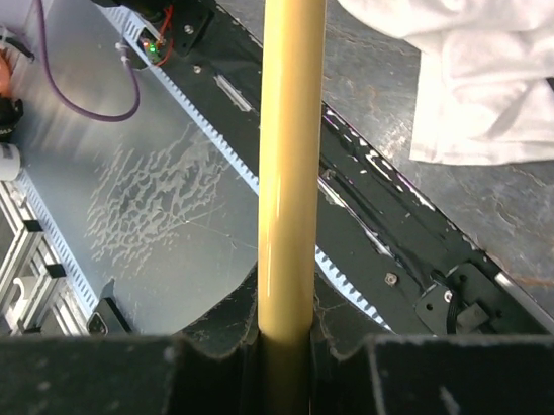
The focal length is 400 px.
Input: Which of point (4, 104) and point (538, 185) is the camera farther from?
Output: point (4, 104)
Input: nearer the camera? point (535, 12) or point (272, 253)
Output: point (272, 253)
Input: Which is the closer of the two, point (118, 11) or point (416, 286)?
Output: point (416, 286)
Input: What's the distance to point (104, 85) from the camera position (cm)? Digits only.
Output: 62.8
Input: Quick check: how far is point (535, 12) from point (118, 11) (cm)? Digits only.
Output: 55.9
